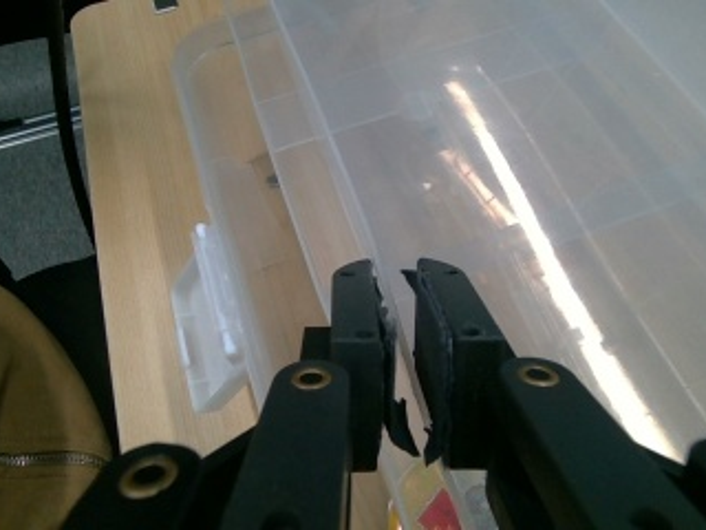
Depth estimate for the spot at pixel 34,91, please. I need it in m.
1.291 meters

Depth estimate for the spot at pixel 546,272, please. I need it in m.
0.219 meters

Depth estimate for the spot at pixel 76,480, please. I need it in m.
0.290 meters

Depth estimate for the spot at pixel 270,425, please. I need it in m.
0.060 meters

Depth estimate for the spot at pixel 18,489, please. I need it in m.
0.280 meters

